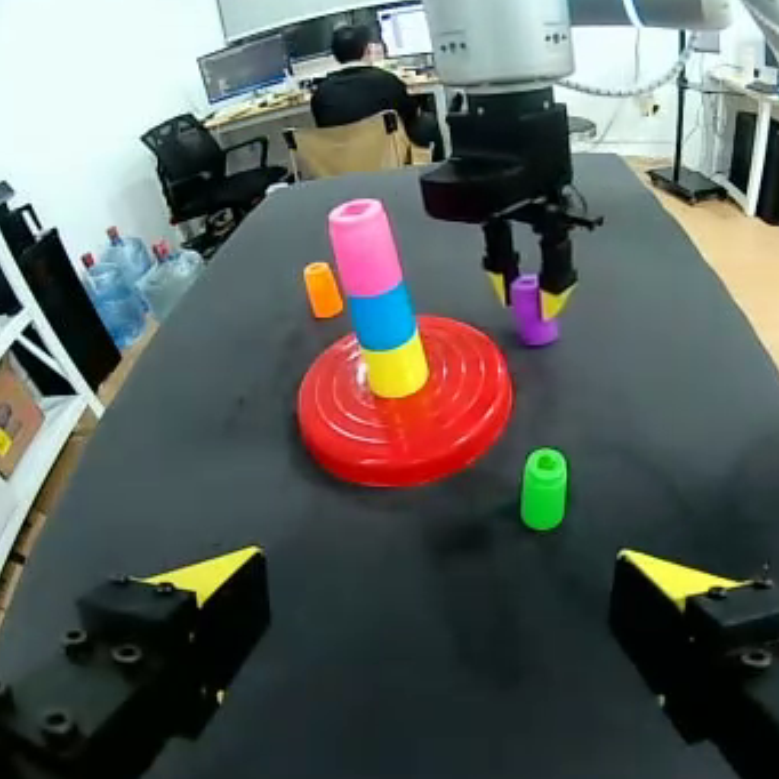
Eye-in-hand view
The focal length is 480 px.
For the pink cylinder at <362, 236>, is its width over 90 mm? No.
How far apart, point to point, are the green cylinder at <544, 474> and the purple cylinder at <540, 332>? No need to be exact. 181 mm.
